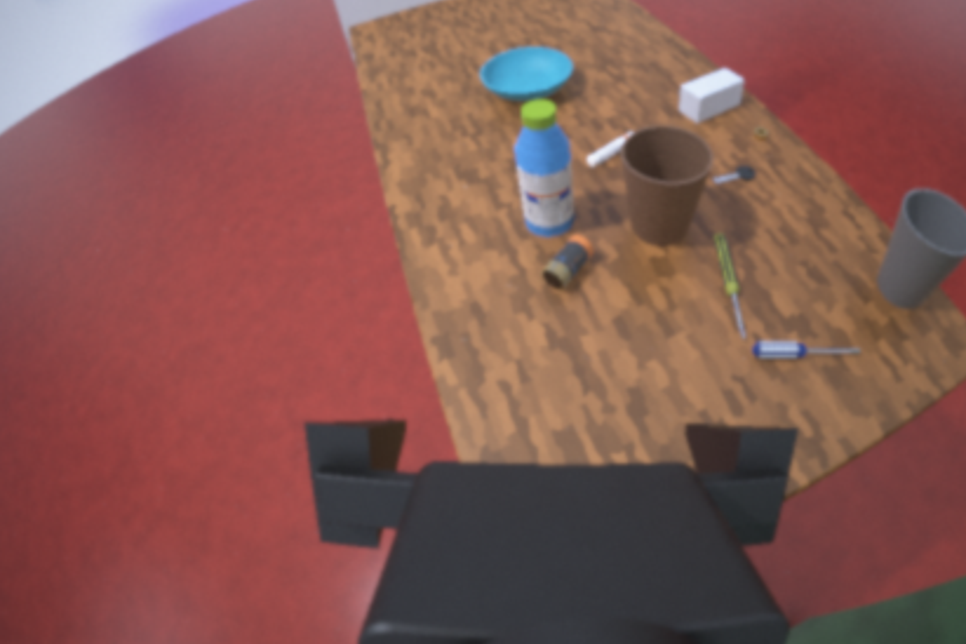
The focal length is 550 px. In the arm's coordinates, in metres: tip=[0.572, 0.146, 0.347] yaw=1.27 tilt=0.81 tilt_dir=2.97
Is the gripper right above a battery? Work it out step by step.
Battery: at (567, 262)
Spot straight below the gripper: (571, 555)
Offset right in the image ≈ 0.003 m
Offset up in the image ≈ 0.255 m
Image right, in the arm's axes = (cos(yaw), sin(yaw)) = (cos(1.27), sin(1.27)) = (0.296, 0.955)
Image up, in the arm's axes = (-sin(yaw), cos(yaw)) = (-0.955, 0.296)
Move = offset right · image right + offset up · image up = 0.003 · (0.296, 0.955) + 0.255 · (-0.955, 0.296) = (-0.243, 0.078) m
New position = tip + move = (0.572, 0.146) + (-0.243, 0.078) = (0.329, 0.224) m
Length of the move = √((-0.243)² + 0.078²) = 0.255 m
Lined up (within 0.02 m)? 0.255 ≥ 0.02, so no
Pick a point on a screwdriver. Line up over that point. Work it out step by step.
Screwdriver: at (788, 351)
Spot straight below the gripper: (571, 555)
Offset right in the image ≈ 0.192 m
Offset up in the image ≈ 0.155 m
Image right, in the arm's axes = (cos(yaw), sin(yaw)) = (cos(1.27), sin(1.27)) = (0.296, 0.955)
Image up, in the arm's axes = (-sin(yaw), cos(yaw)) = (-0.955, 0.296)
Move = offset right · image right + offset up · image up = 0.192 · (0.296, 0.955) + 0.155 · (-0.955, 0.296) = (-0.091, 0.229) m
New position = tip + move = (0.572, 0.146) + (-0.091, 0.229) = (0.481, 0.375) m
Length of the move = √((-0.091)² + 0.229²) = 0.246 m
Lined up already (within 0.02 m)? 0.246 ≥ 0.02, so no
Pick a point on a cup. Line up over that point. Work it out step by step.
Cup: at (663, 200)
Spot straight below the gripper: (571, 555)
Offset right in the image ≈ 0.092 m
Offset up in the image ≈ 0.281 m
Image right, in the arm's axes = (cos(yaw), sin(yaw)) = (cos(1.27), sin(1.27)) = (0.296, 0.955)
Image up, in the arm's axes = (-sin(yaw), cos(yaw)) = (-0.955, 0.296)
Move = offset right · image right + offset up · image up = 0.092 · (0.296, 0.955) + 0.281 · (-0.955, 0.296) = (-0.241, 0.171) m
New position = tip + move = (0.572, 0.146) + (-0.241, 0.171) = (0.331, 0.317) m
Length of the move = √((-0.241)² + 0.171²) = 0.296 m
Lined up already (within 0.02 m)? 0.296 ≥ 0.02, so no
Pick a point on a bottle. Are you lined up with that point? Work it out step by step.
Bottle: at (544, 170)
Spot straight below the gripper: (571, 555)
Offset right in the image ≈ -0.012 m
Offset up in the image ≈ 0.310 m
Image right, in the arm's axes = (cos(yaw), sin(yaw)) = (cos(1.27), sin(1.27)) = (0.296, 0.955)
Image up, in the arm's axes = (-sin(yaw), cos(yaw)) = (-0.955, 0.296)
Move = offset right · image right + offset up · image up = -0.012 · (0.296, 0.955) + 0.310 · (-0.955, 0.296) = (-0.300, 0.080) m
New position = tip + move = (0.572, 0.146) + (-0.300, 0.080) = (0.272, 0.226) m
Length of the move = √((-0.300)² + 0.080²) = 0.310 m
Lined up (within 0.02 m)? 0.310 ≥ 0.02, so no
